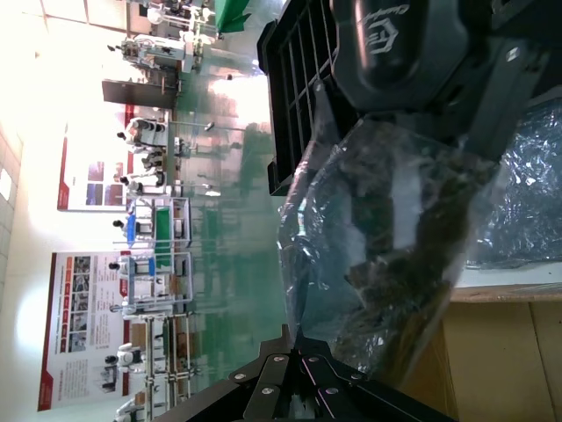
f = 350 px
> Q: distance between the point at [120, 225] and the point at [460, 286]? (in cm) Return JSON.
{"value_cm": 672}
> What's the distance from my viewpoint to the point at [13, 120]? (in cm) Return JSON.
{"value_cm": 605}
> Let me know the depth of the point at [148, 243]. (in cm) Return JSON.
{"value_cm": 626}
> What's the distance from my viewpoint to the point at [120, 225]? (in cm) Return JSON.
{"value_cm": 636}
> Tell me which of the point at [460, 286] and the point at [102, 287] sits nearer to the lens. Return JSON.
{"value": "point at [460, 286]"}
